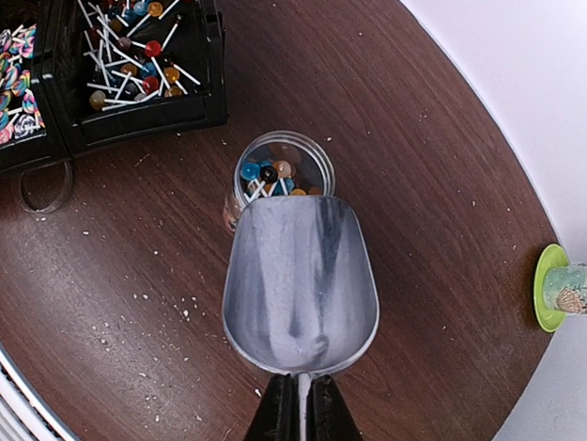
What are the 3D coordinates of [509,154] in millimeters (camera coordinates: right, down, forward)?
(357, -108, 436)

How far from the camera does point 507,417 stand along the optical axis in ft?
1.209

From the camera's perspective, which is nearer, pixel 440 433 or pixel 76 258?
pixel 76 258

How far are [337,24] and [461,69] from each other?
22.7 centimetres

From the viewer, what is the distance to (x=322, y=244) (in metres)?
0.135

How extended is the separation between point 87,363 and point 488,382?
0.504 meters

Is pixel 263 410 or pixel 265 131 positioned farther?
pixel 265 131

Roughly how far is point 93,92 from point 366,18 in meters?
0.375

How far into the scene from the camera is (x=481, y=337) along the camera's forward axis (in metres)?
0.366

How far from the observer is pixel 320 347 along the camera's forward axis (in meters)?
0.105

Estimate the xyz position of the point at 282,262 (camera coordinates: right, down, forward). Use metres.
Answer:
(-0.005, 0.017, 0.129)

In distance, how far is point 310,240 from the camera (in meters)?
0.136

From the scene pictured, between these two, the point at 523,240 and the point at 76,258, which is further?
the point at 523,240

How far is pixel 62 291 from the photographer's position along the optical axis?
0.786 ft

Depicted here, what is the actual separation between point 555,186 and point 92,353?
0.691m

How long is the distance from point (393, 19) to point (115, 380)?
0.585 m

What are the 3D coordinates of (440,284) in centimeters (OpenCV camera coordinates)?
(17.9, 7.8, 35.5)

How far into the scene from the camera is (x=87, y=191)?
0.853 feet

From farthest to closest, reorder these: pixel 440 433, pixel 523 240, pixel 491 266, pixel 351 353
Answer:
pixel 523 240
pixel 491 266
pixel 440 433
pixel 351 353

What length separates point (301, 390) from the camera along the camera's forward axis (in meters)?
0.079

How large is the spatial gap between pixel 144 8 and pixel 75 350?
12.59 inches

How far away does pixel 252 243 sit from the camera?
13.3 cm

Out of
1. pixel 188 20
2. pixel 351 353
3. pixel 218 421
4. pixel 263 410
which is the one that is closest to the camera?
pixel 263 410
